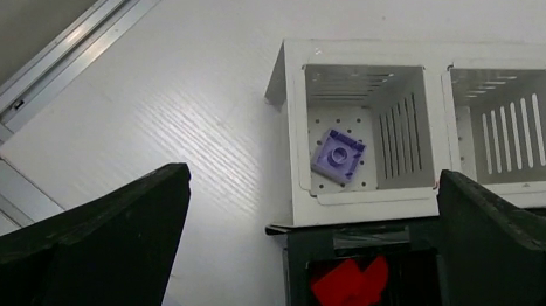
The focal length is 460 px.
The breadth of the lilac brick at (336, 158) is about 3 cm.
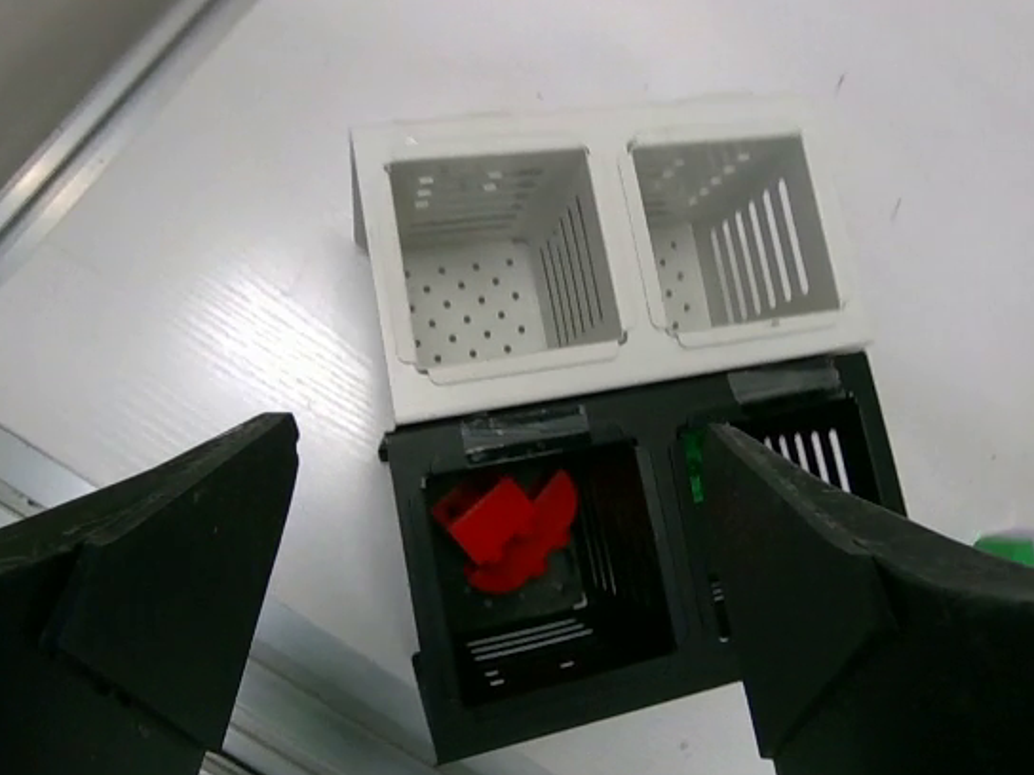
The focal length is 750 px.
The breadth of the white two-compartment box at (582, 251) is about 10 cm.
